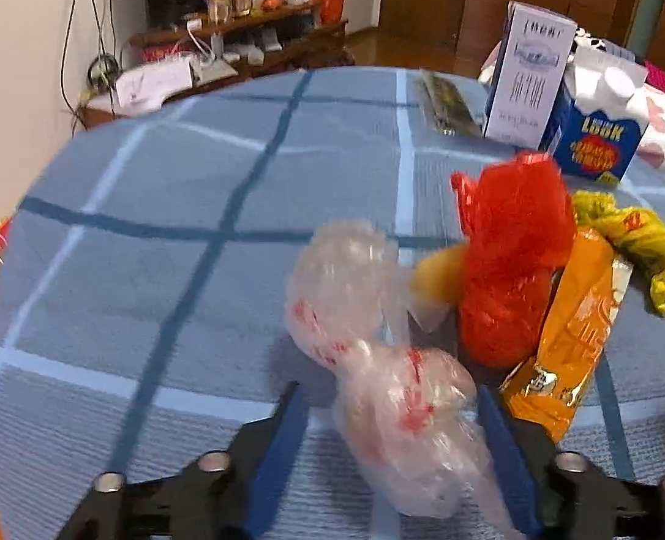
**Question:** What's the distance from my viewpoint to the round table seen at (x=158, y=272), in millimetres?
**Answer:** 196 mm

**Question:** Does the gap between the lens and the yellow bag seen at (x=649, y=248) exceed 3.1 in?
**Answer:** yes

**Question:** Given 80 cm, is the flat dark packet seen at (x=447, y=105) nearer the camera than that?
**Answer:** yes

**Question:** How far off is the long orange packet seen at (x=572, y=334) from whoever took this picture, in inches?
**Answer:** 6.0 in

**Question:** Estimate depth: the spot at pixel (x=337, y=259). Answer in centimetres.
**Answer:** 12.5 cm

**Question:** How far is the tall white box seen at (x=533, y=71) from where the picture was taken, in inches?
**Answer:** 9.9 in

